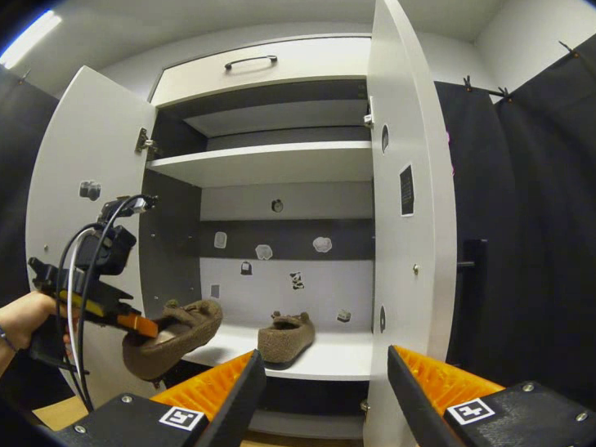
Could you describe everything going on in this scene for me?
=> A tall white cabinet stands with its doors open, and a brown shoe sits on a shelf inside while a second one is held at the left by a hand-operated gripper device. Stickers dot the cabinet's back panel and doors, and dark curtains or panels hang on either side. In the foreground are two black gripper fingers with orange inner parts and square black-and-white markers.
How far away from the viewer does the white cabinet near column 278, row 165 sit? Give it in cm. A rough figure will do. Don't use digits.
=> fifty-eight centimetres
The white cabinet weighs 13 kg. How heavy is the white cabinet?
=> The white cabinet weighs 13 kg.
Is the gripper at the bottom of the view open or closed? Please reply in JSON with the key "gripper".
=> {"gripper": "open"}
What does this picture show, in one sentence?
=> It shows an open white cabinet with one brown shoe on a shelf and another held by a hand-operated gripper at the left, seen from behind a second gripper with orange and black fingers.
